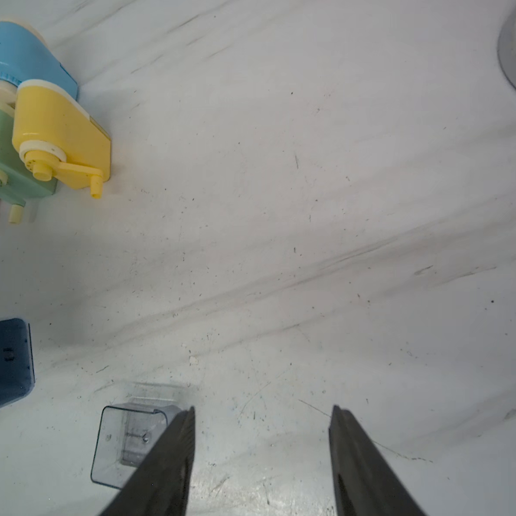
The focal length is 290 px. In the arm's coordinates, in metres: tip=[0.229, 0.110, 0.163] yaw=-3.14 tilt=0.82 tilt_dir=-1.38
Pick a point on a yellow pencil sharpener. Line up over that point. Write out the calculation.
Yellow pencil sharpener: pixel (60, 142)
Spot straight below the gripper: (302, 393)
Gap right in the picture ~ -0.209 m
Gap up in the picture ~ 0.200 m
Picture right, in the arm's axes = (cos(yaw), sin(yaw)) = (cos(-3.14), sin(-3.14)) = (-1.000, -0.002)
Picture up, in the arm's axes = (-sin(yaw), cos(yaw)) = (0.002, -1.000)
Move = gap right * picture right + gap up * picture up = -0.209 * (-1.000, -0.002) + 0.200 * (0.002, -1.000) = (0.209, -0.200) m
Target = tip + move = (0.229, 0.110) + (0.209, -0.200) = (0.438, -0.090) m
Distance to move = sqrt(0.209**2 + (-0.200)**2) = 0.289 m
Lined up already (within 0.02 m)? 0.289 >= 0.02, so no
